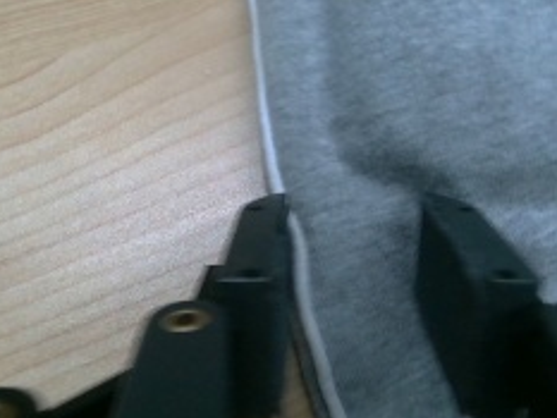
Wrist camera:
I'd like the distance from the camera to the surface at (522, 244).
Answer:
9.7 cm or so.
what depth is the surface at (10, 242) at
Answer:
Approximately 12.3 cm.
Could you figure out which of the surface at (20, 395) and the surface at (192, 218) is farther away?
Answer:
The surface at (192, 218), by depth.
